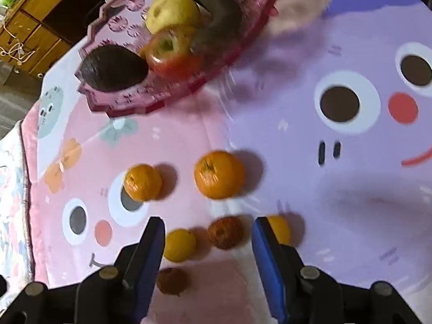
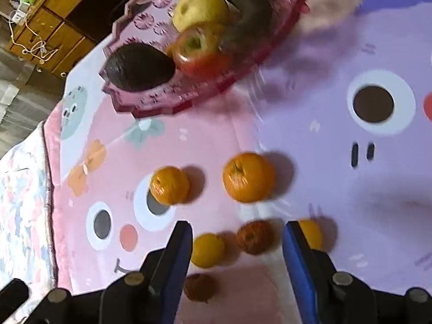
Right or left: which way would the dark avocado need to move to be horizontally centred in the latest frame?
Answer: right
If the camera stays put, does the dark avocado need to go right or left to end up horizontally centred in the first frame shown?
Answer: right
